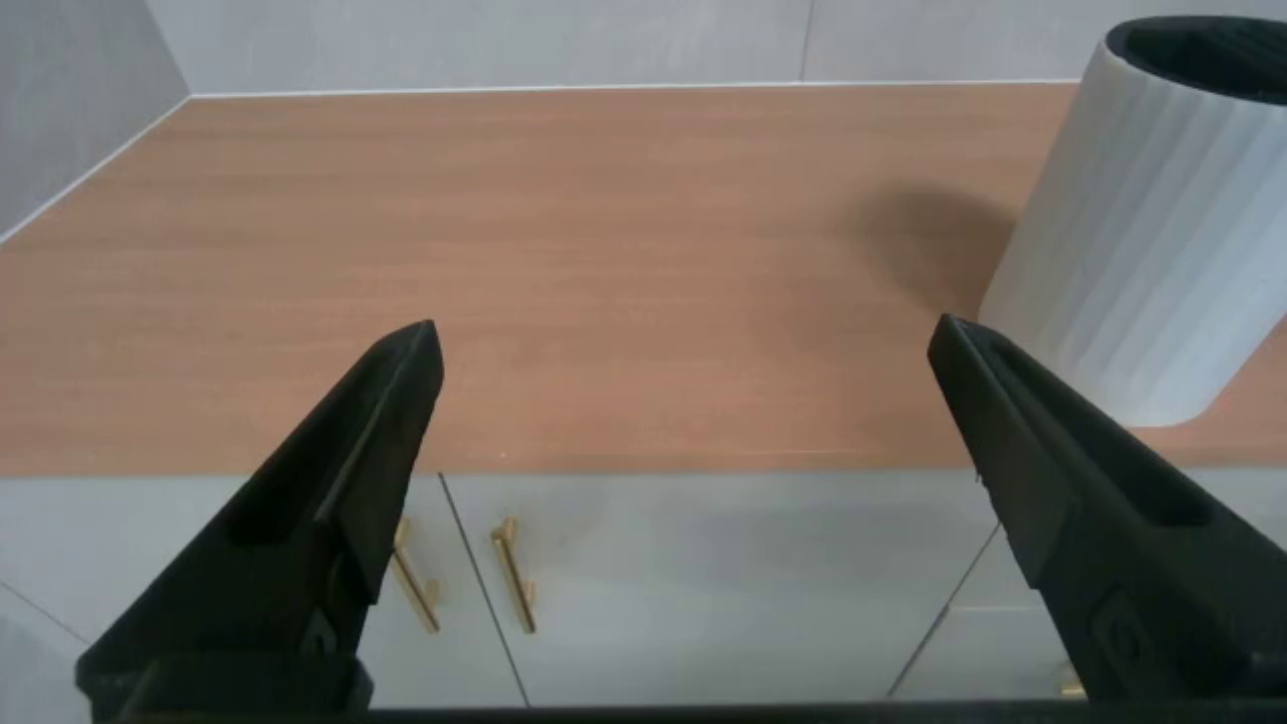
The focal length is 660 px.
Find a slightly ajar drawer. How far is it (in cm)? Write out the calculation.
Location: (739, 590)
Opposite edges: (488, 590), (955, 586)
Apparent span = √((955 - 488)² + (590 - 586)²) = 467 px
Physical span ≈ 40.6 cm
Depth = focal length · physical span / apparent span = 660 · 40.6 / 467 = 57.4 cm
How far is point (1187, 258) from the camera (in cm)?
34.0
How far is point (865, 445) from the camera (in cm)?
41.3
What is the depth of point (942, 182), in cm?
67.2
